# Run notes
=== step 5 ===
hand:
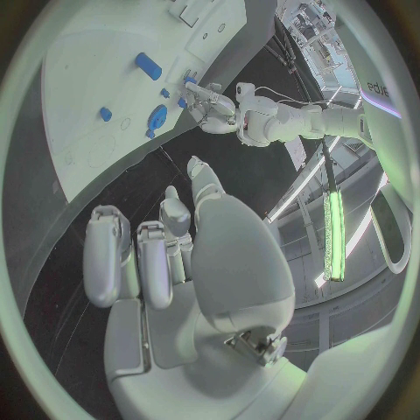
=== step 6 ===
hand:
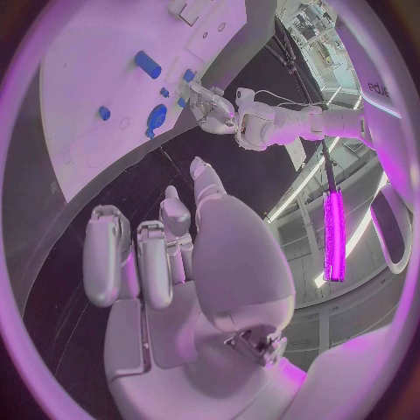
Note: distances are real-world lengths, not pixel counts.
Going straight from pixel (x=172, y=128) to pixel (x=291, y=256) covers 295.8 cm.
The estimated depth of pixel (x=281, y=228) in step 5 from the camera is 260.2 cm.
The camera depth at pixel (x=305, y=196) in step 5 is 238.9 cm.
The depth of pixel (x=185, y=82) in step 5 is 21.8 cm.
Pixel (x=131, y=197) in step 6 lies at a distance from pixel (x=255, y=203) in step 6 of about 108.0 cm.
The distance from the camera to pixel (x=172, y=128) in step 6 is 42.7 cm.
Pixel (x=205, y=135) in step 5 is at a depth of 91.4 cm.
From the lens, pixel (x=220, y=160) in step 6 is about 98.8 cm away.
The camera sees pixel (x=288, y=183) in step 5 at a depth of 103.0 cm.
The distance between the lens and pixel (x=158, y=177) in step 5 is 90.8 cm.
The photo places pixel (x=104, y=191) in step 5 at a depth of 58.0 cm.
